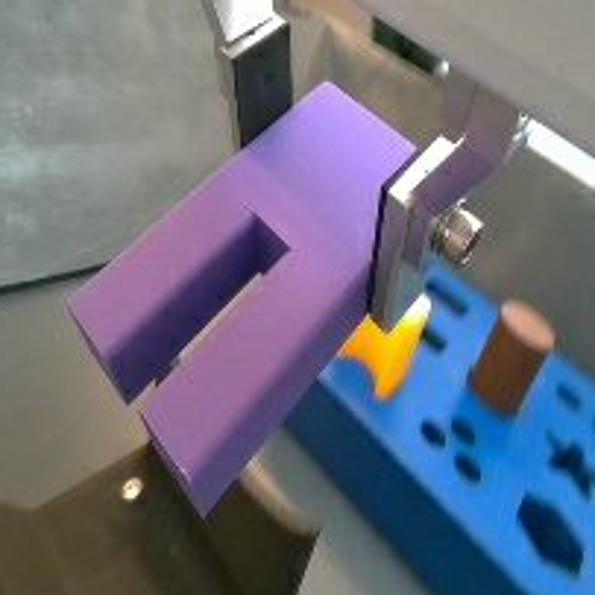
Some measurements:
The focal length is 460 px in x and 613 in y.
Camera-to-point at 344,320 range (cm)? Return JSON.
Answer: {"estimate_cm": 12.7}
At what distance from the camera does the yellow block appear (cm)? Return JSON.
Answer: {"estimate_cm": 31.6}
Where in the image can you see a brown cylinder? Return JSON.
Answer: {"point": [520, 359]}
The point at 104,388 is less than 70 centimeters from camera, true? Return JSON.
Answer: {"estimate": true}
